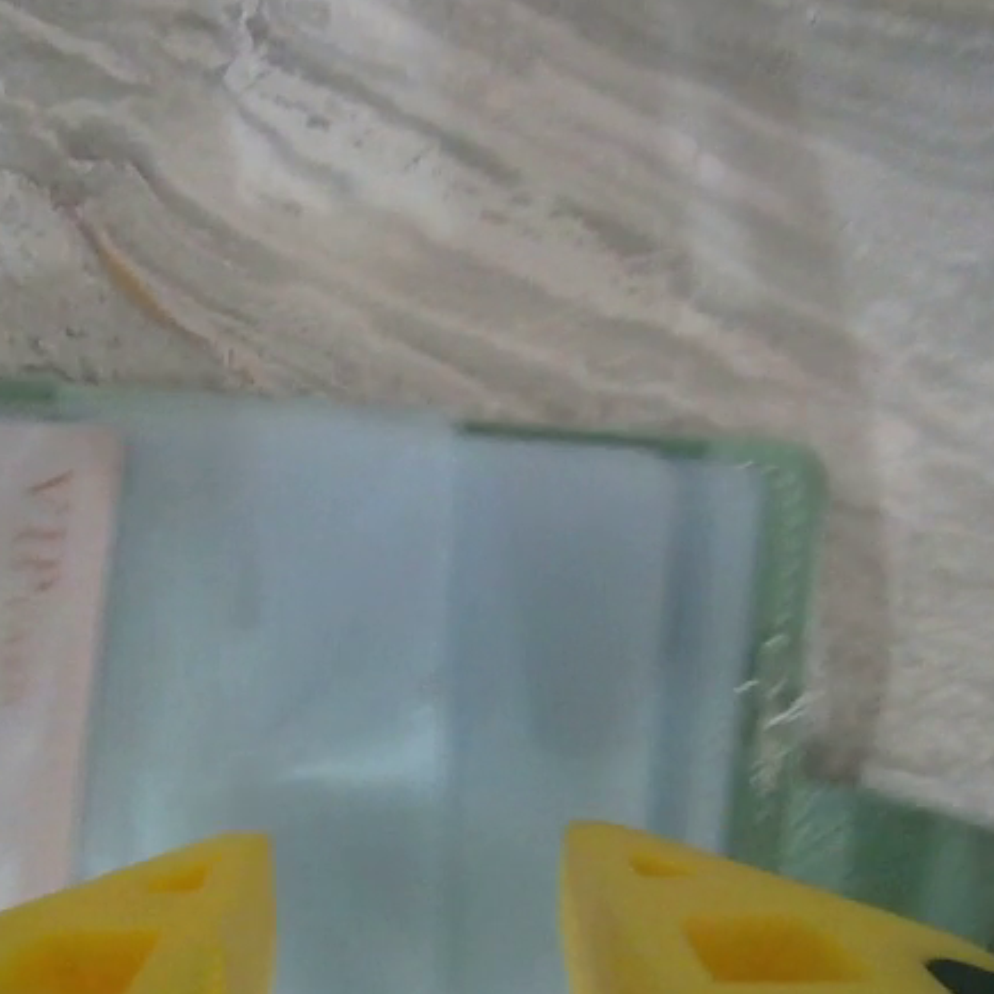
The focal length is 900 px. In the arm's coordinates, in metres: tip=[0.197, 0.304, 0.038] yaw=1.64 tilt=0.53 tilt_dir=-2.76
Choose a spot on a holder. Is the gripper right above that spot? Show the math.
Holder: at (787, 647)
Spot straight below the gripper: (447, 817)
Gap right in the picture ~ 0.044 m
Gap up in the picture ~ 0.021 m
Picture right, in the arm's axes = (cos(yaw), sin(yaw)) = (cos(1.64), sin(1.64)) = (-0.069, 0.998)
Picture up, in the arm's axes = (-sin(yaw), cos(yaw)) = (-0.998, -0.069)
Move = gap right * picture right + gap up * picture up = 0.044 * (-0.069, 0.998) + 0.021 * (-0.998, -0.069) = (-0.024, 0.042) m
New position = tip + move = (0.197, 0.304) + (-0.024, 0.042) = (0.173, 0.346) m
Distance to move = sqrt((-0.024)**2 + 0.042**2) = 0.048 m
Lined up (within 0.02 m)? 0.048 >= 0.02, so no
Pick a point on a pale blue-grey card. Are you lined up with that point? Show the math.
Pale blue-grey card: at (405, 670)
Spot straight below the gripper: (447, 817)
Gap right in the picture ~ -0.005 m
Gap up in the picture ~ 0.018 m
Picture right, in the arm's axes = (cos(yaw), sin(yaw)) = (cos(1.64), sin(1.64)) = (-0.069, 0.998)
Picture up, in the arm's axes = (-sin(yaw), cos(yaw)) = (-0.998, -0.069)
Move = gap right * picture right + gap up * picture up = -0.005 * (-0.069, 0.998) + 0.018 * (-0.998, -0.069) = (-0.018, -0.006) m
New position = tip + move = (0.197, 0.304) + (-0.018, -0.006) = (0.179, 0.298) m
Distance to move = sqrt((-0.018)**2 + (-0.006)**2) = 0.019 m
Lined up (within 0.02 m)? 0.019 < 0.02, so yes
